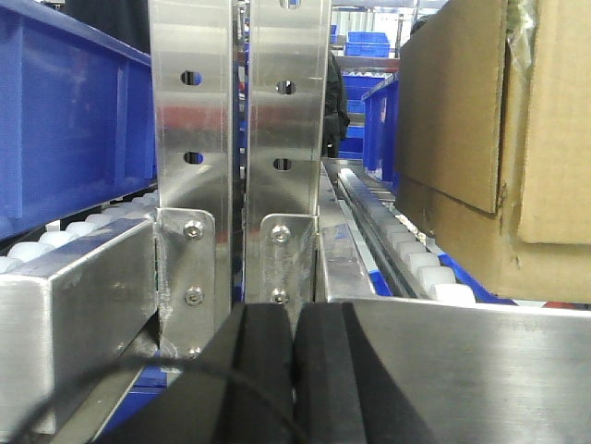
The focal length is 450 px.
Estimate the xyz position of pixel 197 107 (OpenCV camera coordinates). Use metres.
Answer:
(-0.055, -0.059, 0.285)

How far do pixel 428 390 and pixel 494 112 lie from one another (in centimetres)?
16.8

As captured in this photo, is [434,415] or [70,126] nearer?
[434,415]

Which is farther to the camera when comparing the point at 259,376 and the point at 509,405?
the point at 509,405

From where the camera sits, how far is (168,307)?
314 millimetres

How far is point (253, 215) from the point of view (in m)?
0.31

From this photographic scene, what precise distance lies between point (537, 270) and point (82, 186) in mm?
391

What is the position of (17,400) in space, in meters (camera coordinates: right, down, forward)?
(-0.103, 0.076, 0.175)

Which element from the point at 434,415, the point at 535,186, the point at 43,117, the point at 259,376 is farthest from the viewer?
the point at 43,117

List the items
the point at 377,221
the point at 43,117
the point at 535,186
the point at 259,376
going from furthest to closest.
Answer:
the point at 377,221, the point at 43,117, the point at 535,186, the point at 259,376

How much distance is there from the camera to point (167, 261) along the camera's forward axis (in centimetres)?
30.7

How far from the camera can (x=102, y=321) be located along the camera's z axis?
226 millimetres

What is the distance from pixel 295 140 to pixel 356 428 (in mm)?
235

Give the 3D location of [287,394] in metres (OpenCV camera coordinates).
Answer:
(0.001, 0.034, 0.081)

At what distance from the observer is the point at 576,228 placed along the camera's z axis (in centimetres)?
24.7

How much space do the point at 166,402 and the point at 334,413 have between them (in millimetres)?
26

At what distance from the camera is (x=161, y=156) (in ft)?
0.97

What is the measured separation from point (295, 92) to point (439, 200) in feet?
0.56

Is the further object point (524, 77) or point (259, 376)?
point (524, 77)

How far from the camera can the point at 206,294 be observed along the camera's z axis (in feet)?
1.03

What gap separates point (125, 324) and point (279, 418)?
215 mm

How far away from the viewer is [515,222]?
0.26 meters

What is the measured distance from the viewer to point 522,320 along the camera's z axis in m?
0.18
